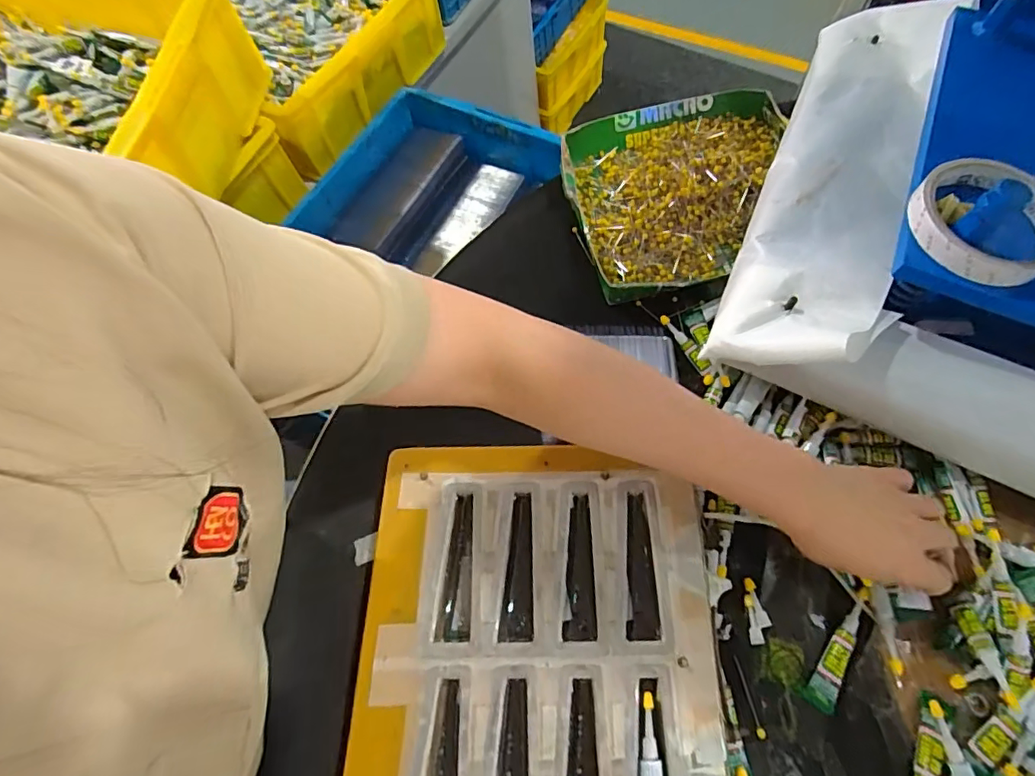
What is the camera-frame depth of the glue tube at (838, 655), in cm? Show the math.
Edge pixels: (856, 597), (818, 709)
Physical size across the view ≈ 8.1 cm
Size in the image = √((856 - 818)² + (709 - 597)²) = 118 px
Focal length ≈ 530 px
Distance from the camera = focal length × physical size / size in the image = 530 × 8.1 / 118 = 36.4 cm
